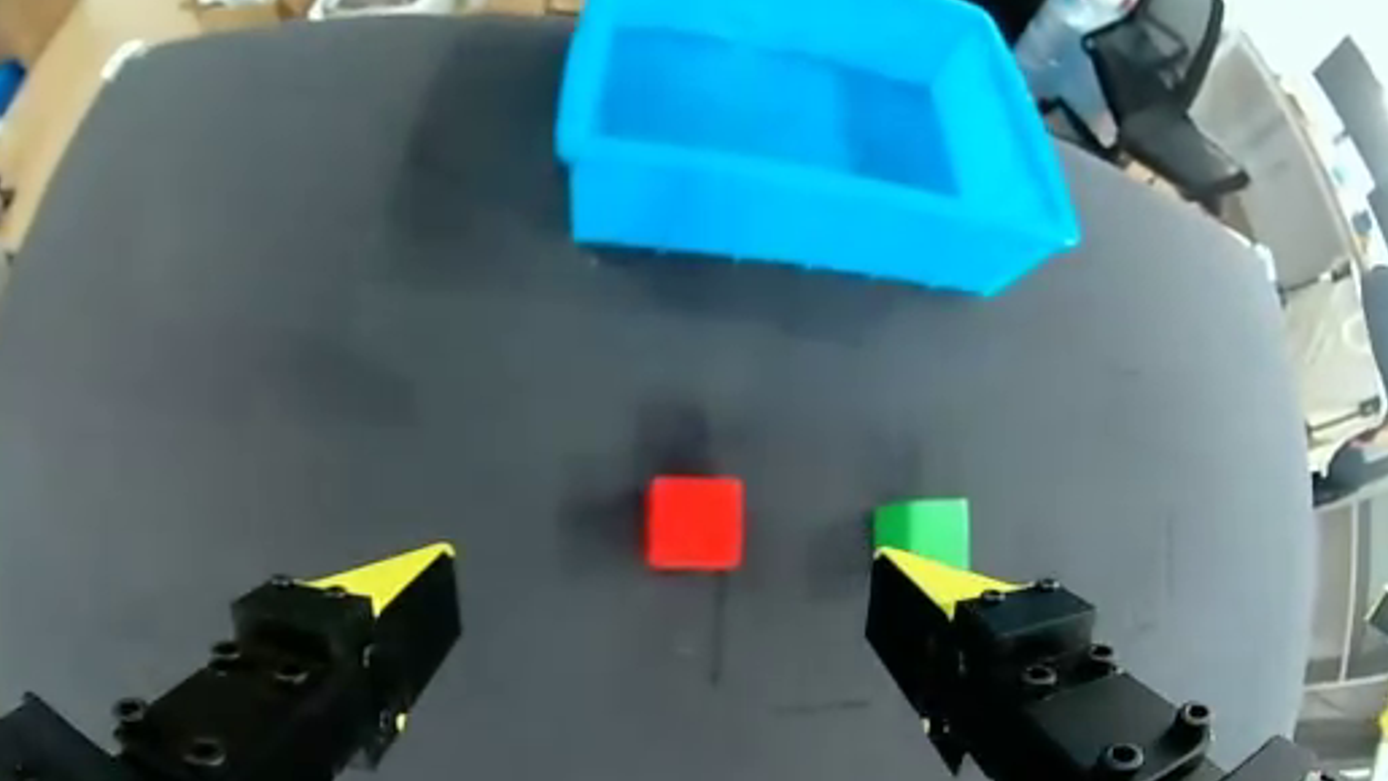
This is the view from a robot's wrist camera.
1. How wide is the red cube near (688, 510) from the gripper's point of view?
3 cm
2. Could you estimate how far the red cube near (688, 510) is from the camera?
19 cm
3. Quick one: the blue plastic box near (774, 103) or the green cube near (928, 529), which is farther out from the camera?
the blue plastic box
